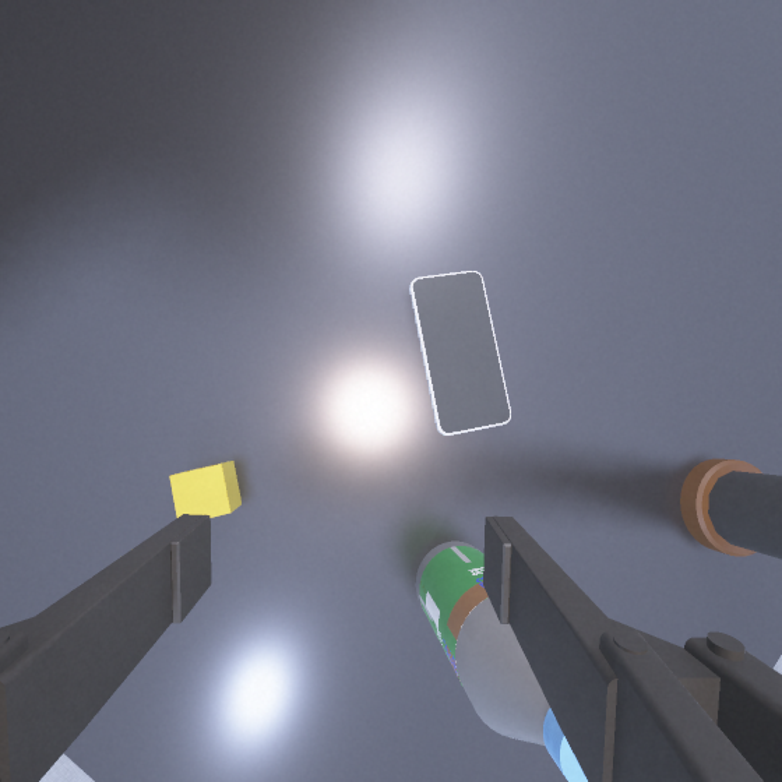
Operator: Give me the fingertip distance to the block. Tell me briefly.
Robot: About 0.210 metres straight-line.
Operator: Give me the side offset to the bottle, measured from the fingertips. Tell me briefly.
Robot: I'd say 0.065 metres right.
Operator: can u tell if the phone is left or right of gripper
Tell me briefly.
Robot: Right!
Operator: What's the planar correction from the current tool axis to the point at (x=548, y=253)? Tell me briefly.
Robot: Jog 0.175 metres right and 0.167 metres up.
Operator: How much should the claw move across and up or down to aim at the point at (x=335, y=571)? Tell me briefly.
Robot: Slide 0.030 metres left and 0.118 metres down.
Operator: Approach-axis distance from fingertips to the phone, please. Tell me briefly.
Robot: 0.243 metres from the fingertips.
